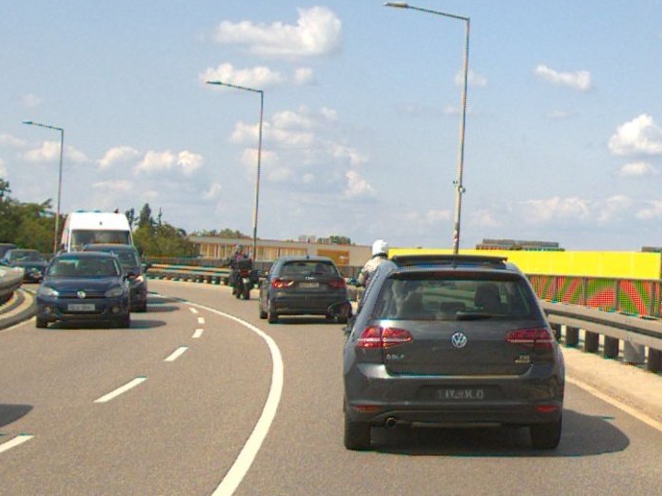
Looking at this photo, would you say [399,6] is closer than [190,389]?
No

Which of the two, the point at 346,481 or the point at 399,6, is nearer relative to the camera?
the point at 346,481

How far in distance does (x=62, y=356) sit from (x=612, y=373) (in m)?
8.40

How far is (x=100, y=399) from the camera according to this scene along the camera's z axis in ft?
53.8

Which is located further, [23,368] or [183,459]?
[23,368]

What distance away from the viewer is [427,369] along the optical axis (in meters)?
11.2

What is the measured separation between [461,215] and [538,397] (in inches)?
1445

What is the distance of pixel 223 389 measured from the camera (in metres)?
17.3

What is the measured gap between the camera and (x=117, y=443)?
41.7 ft

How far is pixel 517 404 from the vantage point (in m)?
11.1

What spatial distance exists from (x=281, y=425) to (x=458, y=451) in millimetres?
2517

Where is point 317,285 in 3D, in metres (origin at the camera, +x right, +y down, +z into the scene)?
(-0.28, 0.73, 32.97)

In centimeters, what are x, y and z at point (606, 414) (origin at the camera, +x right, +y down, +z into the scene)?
(259, 150, 1450)

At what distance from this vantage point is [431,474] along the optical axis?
1077 centimetres

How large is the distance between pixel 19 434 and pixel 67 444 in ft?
2.60

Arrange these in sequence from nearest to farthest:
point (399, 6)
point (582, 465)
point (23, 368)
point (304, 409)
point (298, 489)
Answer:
1. point (298, 489)
2. point (582, 465)
3. point (304, 409)
4. point (23, 368)
5. point (399, 6)

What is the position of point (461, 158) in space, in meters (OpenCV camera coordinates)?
(3.98, -2.64, 47.72)

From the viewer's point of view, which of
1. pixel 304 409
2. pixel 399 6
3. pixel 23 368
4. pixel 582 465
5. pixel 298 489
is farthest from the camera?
pixel 399 6

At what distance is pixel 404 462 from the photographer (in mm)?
11407

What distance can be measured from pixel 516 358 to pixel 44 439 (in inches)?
159

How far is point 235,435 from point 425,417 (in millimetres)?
2312

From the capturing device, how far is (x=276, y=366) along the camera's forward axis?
67.5 feet

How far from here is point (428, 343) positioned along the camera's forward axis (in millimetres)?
11200
